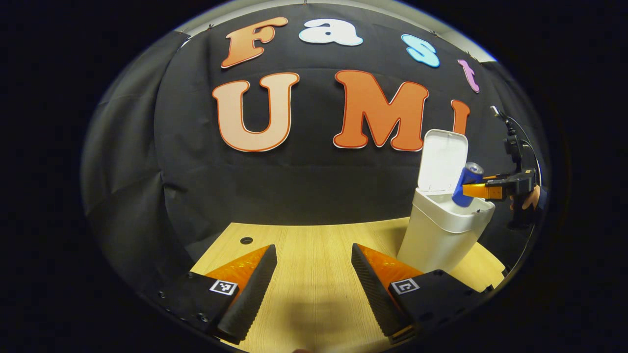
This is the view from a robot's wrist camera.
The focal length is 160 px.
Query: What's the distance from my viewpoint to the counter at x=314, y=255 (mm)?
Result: 470 mm from the camera.
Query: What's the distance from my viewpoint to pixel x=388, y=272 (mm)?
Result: 83 mm from the camera.
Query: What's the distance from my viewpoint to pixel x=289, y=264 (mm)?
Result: 427 mm from the camera.
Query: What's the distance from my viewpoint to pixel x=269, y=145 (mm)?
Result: 490 mm from the camera.
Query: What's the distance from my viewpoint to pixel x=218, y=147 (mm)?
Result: 493 mm from the camera.
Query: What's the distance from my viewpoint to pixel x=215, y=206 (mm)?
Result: 567 mm from the camera.
